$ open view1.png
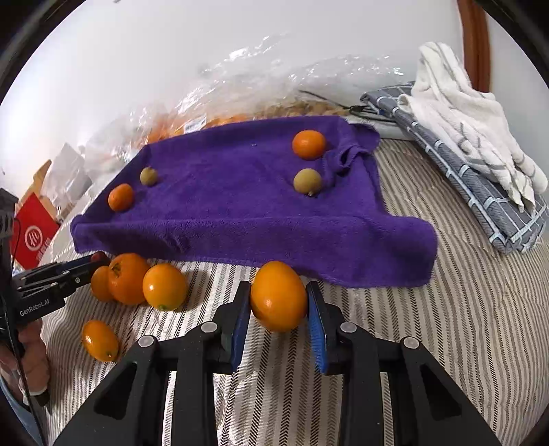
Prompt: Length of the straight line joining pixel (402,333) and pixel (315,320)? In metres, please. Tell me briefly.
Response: Straight line: 0.062 metres.

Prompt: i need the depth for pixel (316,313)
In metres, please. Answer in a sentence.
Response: Its depth is about 0.091 metres.

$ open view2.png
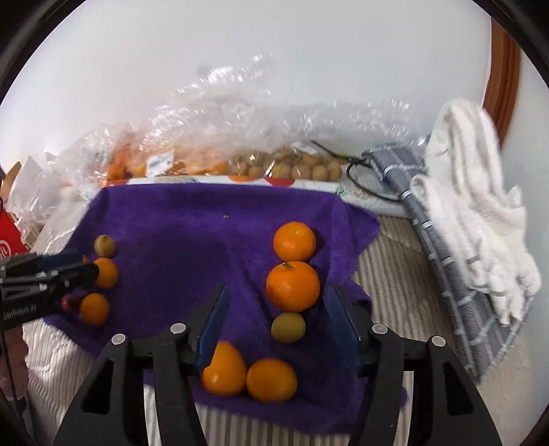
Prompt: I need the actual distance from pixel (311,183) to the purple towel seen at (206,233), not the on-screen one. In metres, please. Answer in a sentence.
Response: My estimate is 0.133 metres.

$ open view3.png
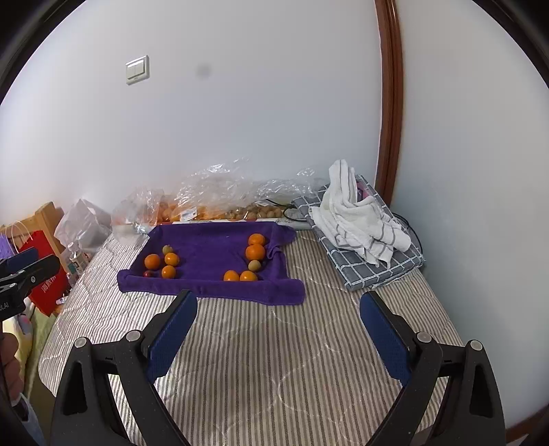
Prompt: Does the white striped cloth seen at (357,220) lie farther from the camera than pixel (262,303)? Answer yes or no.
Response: yes

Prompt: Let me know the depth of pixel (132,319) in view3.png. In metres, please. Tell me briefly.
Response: About 0.316 metres from the camera.

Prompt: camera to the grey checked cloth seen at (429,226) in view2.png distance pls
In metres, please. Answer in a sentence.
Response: The camera is 0.172 metres from the grey checked cloth seen at (429,226) in view2.png.

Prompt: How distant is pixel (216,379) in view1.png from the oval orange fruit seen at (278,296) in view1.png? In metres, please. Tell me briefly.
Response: Just about 0.066 metres.

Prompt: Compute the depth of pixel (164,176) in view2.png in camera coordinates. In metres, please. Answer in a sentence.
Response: It's 0.258 metres away.

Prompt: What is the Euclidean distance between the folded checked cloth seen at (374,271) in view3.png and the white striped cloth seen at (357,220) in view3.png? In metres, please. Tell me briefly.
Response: About 0.114 metres, straight-line.

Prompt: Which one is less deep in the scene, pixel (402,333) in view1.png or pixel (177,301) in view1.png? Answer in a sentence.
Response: That would be pixel (402,333) in view1.png.

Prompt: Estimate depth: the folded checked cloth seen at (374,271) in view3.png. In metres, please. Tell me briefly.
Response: Roughly 0.394 metres.

